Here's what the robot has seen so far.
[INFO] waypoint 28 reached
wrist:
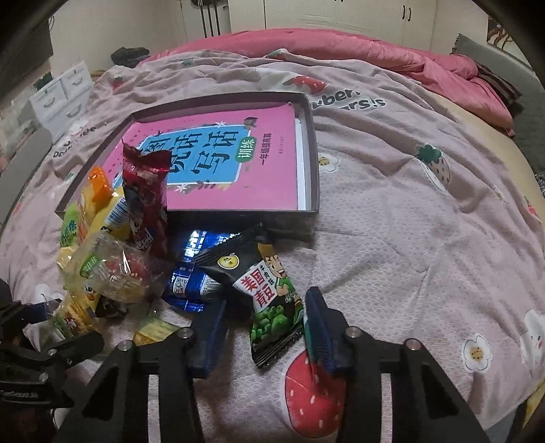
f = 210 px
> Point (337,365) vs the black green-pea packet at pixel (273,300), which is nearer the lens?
Going with point (337,365).
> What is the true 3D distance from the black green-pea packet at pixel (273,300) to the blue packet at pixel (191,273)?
Close to 5.7 cm.
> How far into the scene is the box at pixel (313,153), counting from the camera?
About 17.5 cm.
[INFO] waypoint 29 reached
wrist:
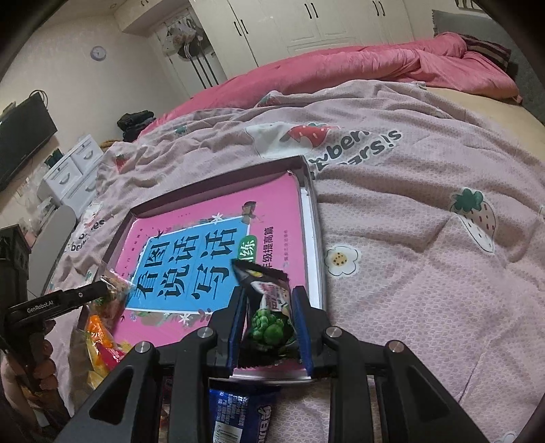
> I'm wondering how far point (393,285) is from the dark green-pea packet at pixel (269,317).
About 9.8 cm.
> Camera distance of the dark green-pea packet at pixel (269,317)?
It's about 10.6 cm away.
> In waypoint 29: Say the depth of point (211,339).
7.3 cm or so.
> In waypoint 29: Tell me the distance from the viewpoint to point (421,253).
That's 14.4 cm.
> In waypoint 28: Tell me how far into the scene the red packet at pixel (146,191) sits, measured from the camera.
I'd estimate 9.6 cm.
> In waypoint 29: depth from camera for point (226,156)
34.6 cm, roughly.
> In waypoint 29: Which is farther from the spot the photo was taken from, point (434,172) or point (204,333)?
The farther one is point (434,172).
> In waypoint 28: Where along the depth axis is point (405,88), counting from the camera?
Roughly 29.3 cm.
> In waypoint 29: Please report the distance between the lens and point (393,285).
I'd estimate 13.5 cm.
